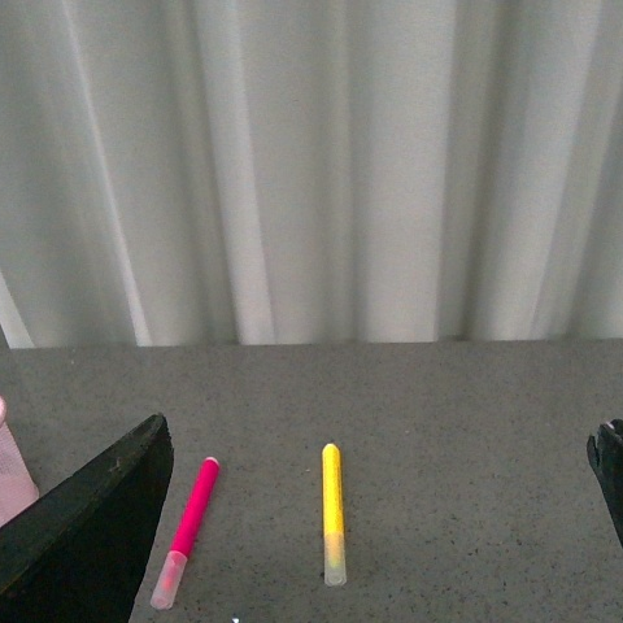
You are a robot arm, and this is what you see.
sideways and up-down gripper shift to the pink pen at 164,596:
Left 12.4 cm; down 27.1 cm
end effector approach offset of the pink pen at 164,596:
13.2 cm
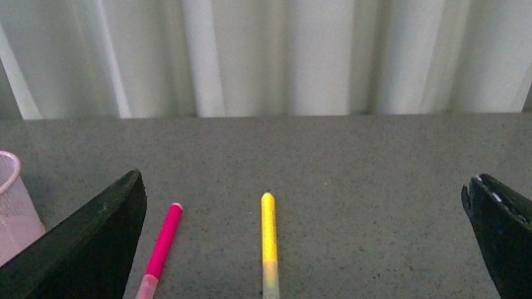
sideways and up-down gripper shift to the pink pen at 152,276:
Left 11.9 cm; down 26.8 cm
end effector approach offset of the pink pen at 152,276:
16.1 cm
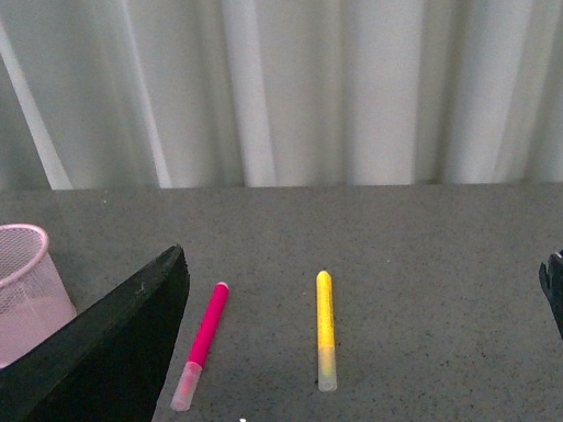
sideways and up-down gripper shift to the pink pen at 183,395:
Left 12.3 cm; down 27.1 cm
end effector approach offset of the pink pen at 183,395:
13.5 cm
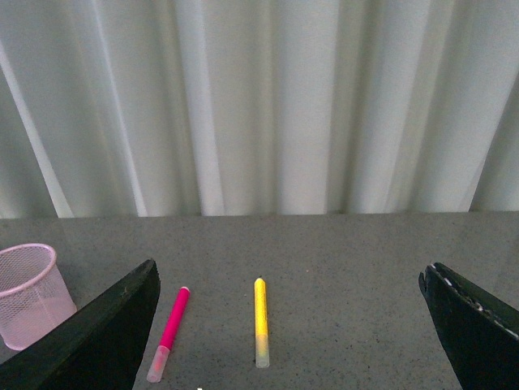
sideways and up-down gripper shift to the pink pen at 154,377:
Left 12.3 cm; down 27.1 cm
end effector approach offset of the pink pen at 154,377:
12.7 cm
